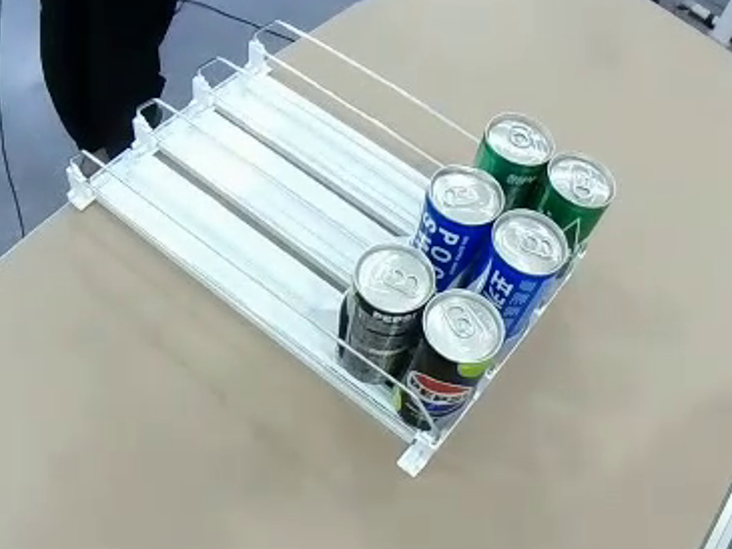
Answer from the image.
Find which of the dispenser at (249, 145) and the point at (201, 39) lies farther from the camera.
The point at (201, 39)

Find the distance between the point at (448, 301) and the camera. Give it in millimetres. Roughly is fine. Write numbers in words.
Four hundred forty-six millimetres

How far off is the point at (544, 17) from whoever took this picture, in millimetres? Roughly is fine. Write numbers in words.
Eight hundred forty-two millimetres

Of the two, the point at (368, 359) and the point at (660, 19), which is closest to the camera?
The point at (368, 359)

